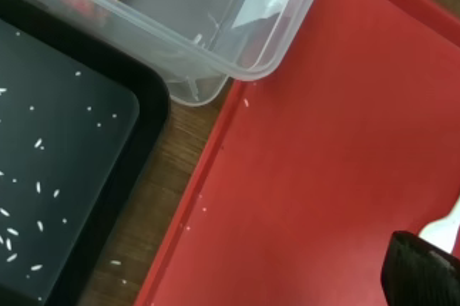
<question>Distance of the black tray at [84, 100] from the gripper fingertips (inches)? Tell me briefly.</question>
<answer>Estimated at 8.7 inches.</answer>
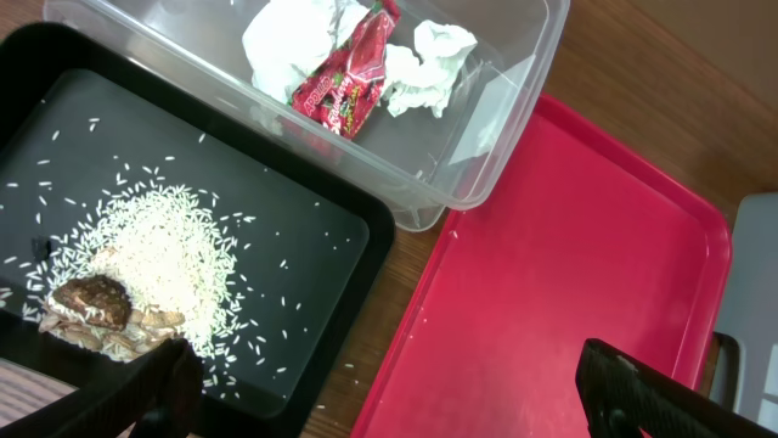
<question>Distance of the red candy wrapper from the gripper fingertips (inches)? Tell me briefly.</question>
<answer>Estimated at 9.6 inches.</answer>
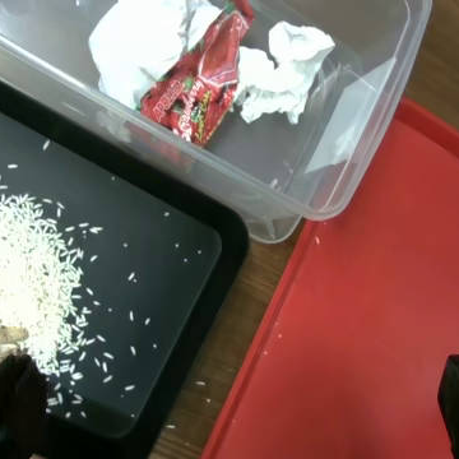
<question>Distance of the black tray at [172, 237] from the gripper fingertips (inches)? Tell me briefly.</question>
<answer>Estimated at 8.7 inches.</answer>
